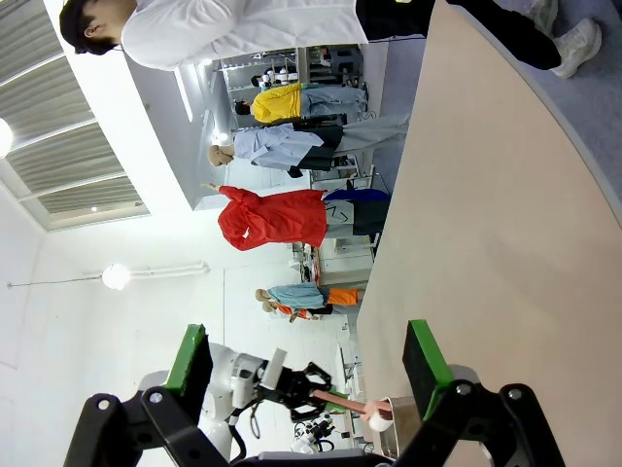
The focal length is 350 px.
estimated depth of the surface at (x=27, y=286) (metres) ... 3.7
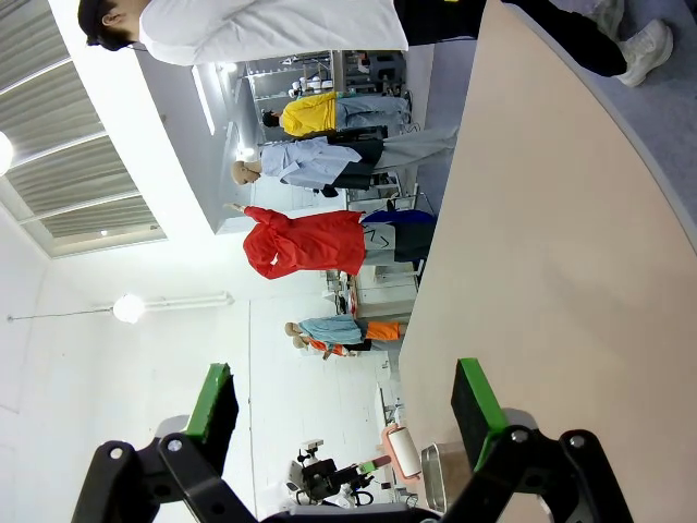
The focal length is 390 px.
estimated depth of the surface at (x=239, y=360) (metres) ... 5.5
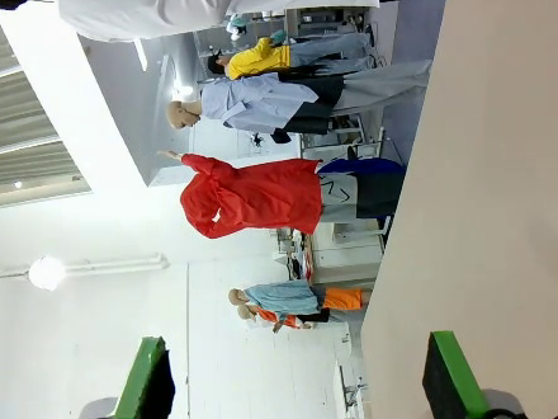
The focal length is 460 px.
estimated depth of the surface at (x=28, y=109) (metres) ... 3.9
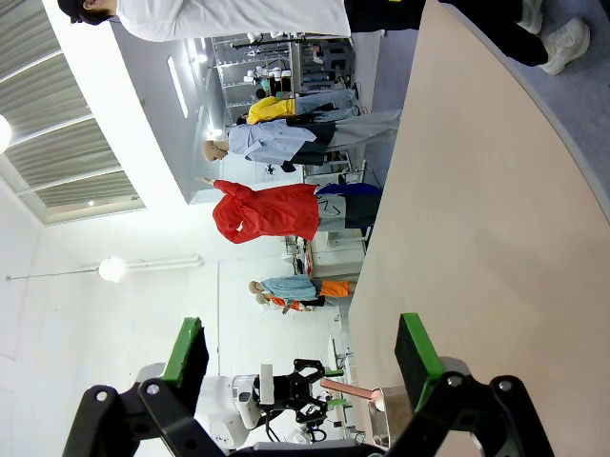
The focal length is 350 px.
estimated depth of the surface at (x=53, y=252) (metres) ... 4.5
